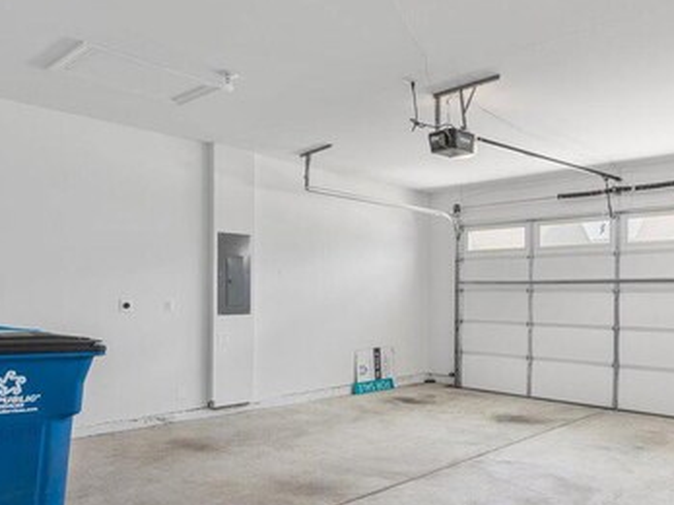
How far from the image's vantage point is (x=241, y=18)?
11.9ft

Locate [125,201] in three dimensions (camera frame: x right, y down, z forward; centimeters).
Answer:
(-199, -47, 625)

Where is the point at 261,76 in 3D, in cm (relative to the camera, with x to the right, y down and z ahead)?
(-51, -128, 459)

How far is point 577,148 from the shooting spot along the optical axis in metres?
5.99

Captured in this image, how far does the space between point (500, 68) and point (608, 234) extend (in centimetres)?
368

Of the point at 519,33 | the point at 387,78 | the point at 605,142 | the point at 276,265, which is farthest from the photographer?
the point at 276,265

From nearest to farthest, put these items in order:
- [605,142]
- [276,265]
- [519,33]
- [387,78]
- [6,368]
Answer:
[6,368] < [519,33] < [387,78] < [605,142] < [276,265]

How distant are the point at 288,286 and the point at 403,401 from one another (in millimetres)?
2046

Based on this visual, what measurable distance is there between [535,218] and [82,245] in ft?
17.3

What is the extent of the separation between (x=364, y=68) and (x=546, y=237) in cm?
431

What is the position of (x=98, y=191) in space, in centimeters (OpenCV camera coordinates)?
(-217, -55, 609)

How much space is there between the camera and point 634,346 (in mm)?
6368

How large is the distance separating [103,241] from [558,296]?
5234mm

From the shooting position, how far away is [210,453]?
507cm

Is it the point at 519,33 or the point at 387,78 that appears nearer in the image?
the point at 519,33

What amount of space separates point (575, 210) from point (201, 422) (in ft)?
16.7

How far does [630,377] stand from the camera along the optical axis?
20.9 ft

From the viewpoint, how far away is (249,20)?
366 centimetres

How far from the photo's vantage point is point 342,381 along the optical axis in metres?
7.88

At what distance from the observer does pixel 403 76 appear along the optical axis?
4.34 meters

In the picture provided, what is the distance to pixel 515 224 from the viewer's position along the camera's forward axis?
311 inches

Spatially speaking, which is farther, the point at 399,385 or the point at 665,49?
the point at 399,385

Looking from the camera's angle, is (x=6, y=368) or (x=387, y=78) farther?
(x=387, y=78)
